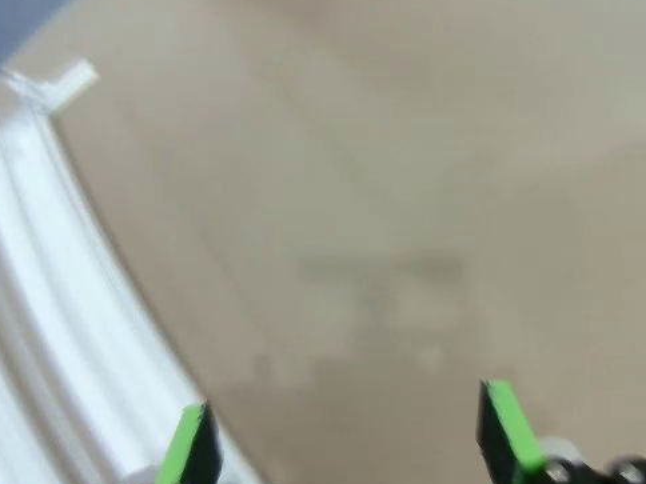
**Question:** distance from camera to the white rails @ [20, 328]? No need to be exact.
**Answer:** 26 centimetres

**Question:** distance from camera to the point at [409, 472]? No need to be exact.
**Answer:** 23 centimetres

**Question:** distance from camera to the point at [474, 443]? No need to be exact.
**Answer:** 22 centimetres

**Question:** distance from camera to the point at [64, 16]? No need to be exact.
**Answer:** 29 centimetres

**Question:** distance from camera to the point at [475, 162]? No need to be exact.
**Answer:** 24 centimetres

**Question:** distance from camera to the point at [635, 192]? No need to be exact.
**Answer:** 23 centimetres

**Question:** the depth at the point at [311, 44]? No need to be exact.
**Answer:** 26 centimetres

